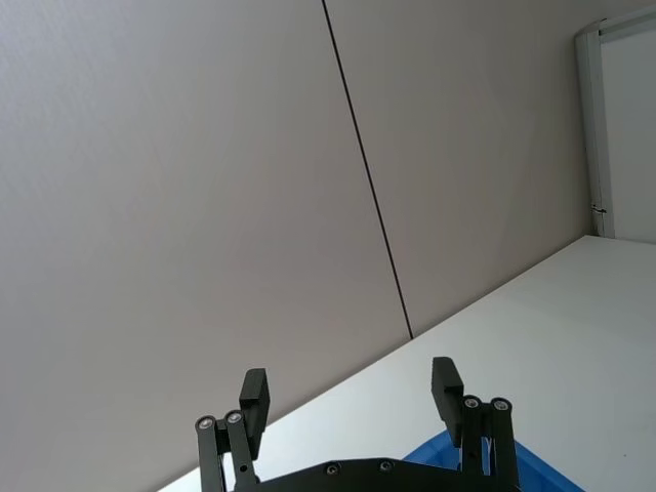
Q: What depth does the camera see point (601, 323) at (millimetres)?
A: The depth is 510 mm.
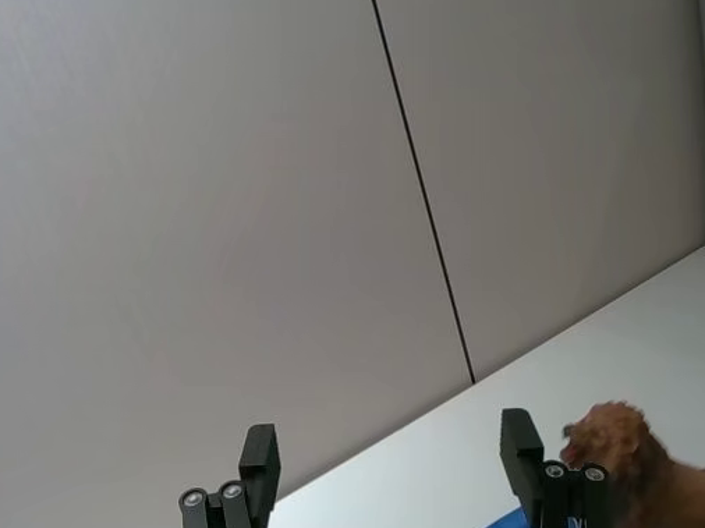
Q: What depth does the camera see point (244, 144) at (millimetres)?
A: The depth is 454 mm.
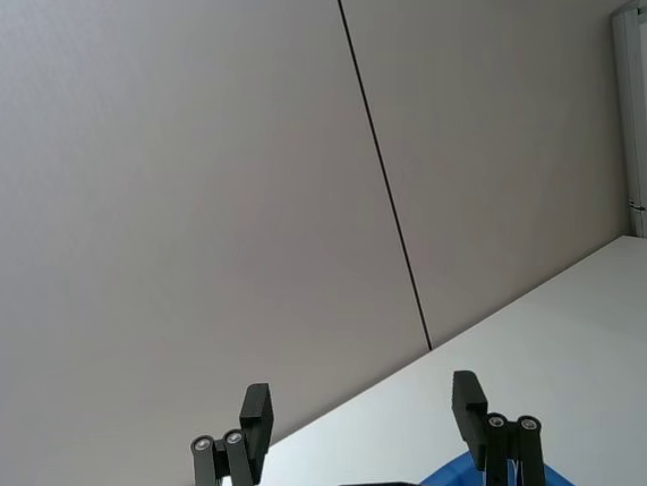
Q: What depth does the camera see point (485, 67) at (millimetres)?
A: The depth is 565 mm.
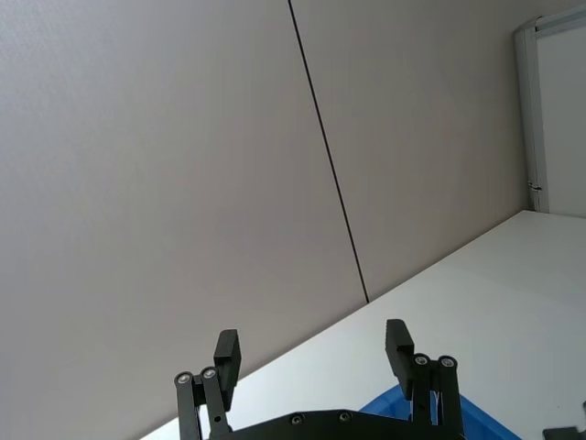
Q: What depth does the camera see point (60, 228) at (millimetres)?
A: The depth is 389 mm.
